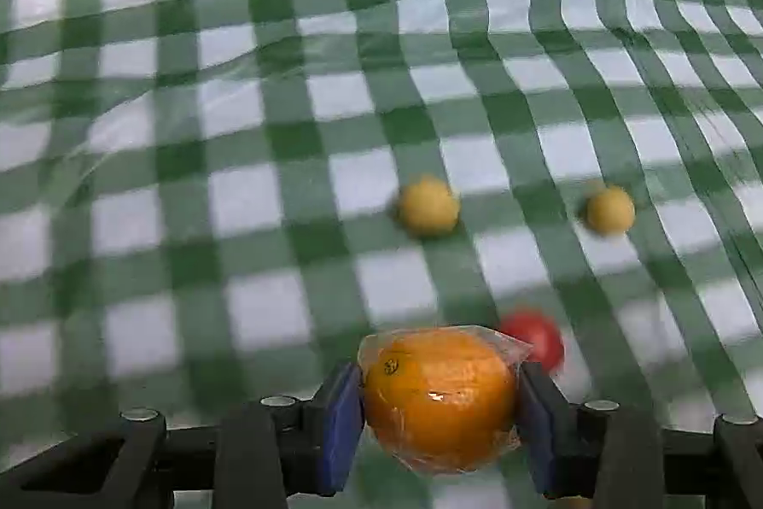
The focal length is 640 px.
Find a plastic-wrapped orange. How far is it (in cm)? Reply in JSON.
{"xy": [439, 393], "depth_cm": 12.2}
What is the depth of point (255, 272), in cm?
27.6
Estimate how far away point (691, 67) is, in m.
0.420
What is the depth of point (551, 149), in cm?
35.0
